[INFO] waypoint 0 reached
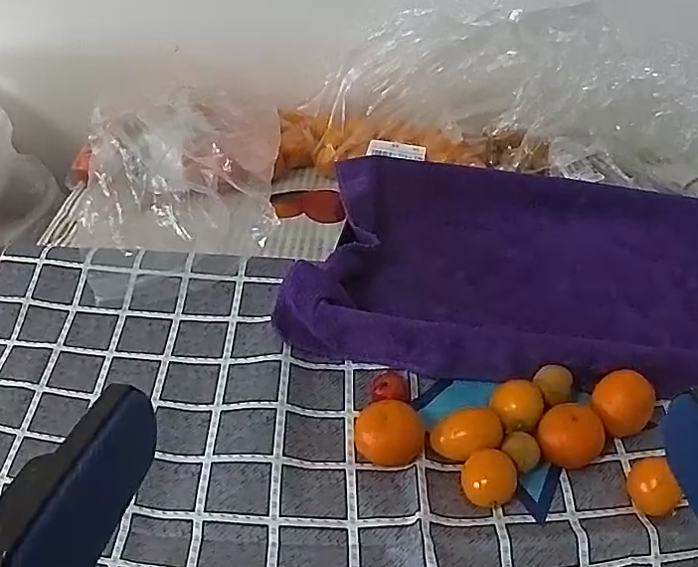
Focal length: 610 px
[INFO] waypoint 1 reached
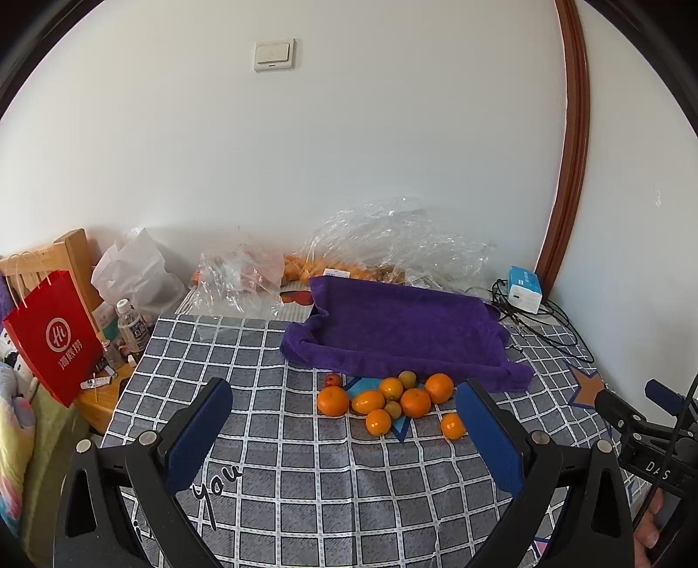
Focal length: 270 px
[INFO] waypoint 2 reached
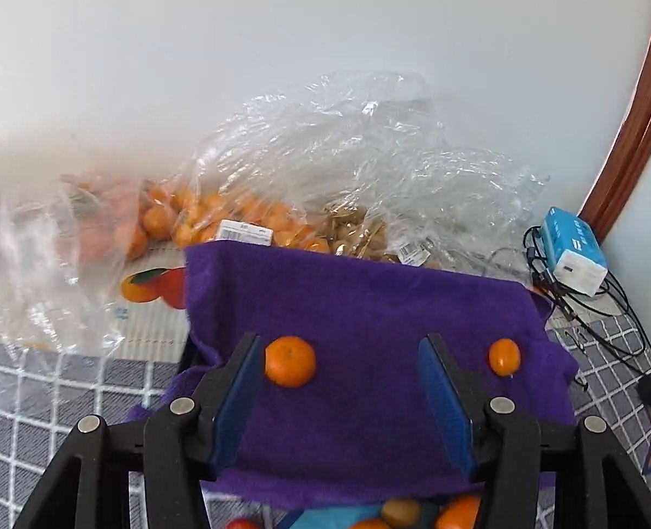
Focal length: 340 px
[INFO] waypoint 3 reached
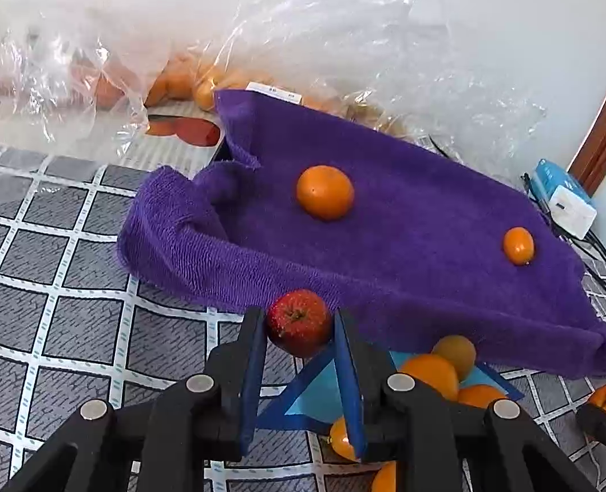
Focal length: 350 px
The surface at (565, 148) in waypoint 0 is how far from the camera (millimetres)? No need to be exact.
539 millimeters
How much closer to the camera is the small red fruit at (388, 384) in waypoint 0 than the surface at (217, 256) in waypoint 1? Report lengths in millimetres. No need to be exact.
117 millimeters
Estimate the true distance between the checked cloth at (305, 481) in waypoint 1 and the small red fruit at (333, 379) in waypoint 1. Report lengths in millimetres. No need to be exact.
142 millimeters
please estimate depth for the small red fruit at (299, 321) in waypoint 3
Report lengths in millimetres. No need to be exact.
110 millimeters
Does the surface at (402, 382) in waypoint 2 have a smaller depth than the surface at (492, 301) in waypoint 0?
Yes
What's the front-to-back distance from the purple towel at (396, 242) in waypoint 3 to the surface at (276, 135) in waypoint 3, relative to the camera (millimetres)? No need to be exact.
40 millimeters
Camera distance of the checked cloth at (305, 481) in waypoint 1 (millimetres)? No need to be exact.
237 millimeters
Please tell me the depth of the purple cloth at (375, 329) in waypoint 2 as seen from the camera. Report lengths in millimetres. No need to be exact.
300 millimeters
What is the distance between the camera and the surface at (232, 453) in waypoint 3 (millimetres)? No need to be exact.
67 millimeters
